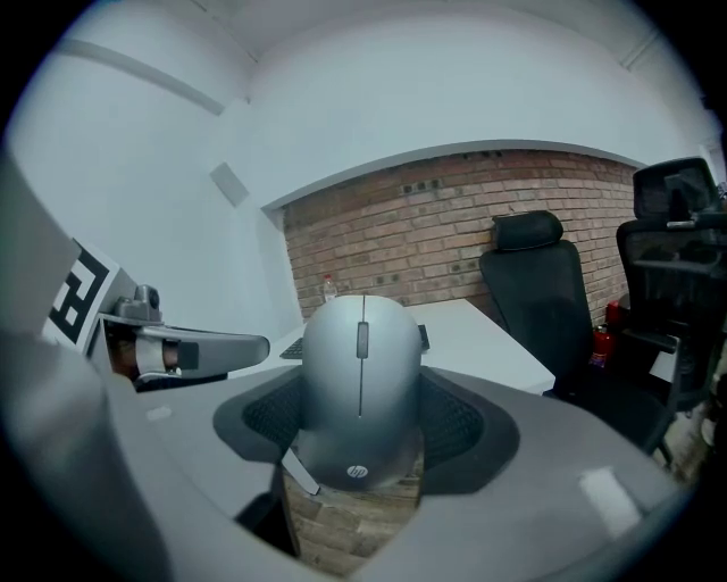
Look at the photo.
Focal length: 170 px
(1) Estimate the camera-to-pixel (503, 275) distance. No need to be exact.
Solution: Estimated at 548 millimetres.
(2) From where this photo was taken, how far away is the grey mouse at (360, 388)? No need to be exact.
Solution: Roughly 72 millimetres.
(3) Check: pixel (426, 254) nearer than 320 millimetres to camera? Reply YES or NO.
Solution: NO.
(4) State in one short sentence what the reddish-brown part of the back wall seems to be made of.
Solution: It seems to be made of bricks.
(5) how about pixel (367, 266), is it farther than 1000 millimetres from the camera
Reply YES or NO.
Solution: NO.
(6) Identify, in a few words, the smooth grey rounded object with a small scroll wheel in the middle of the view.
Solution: An HP computer mouse
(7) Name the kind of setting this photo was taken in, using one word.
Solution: Office
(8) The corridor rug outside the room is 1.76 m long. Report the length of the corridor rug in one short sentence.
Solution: The corridor rug is 1.76 m long.
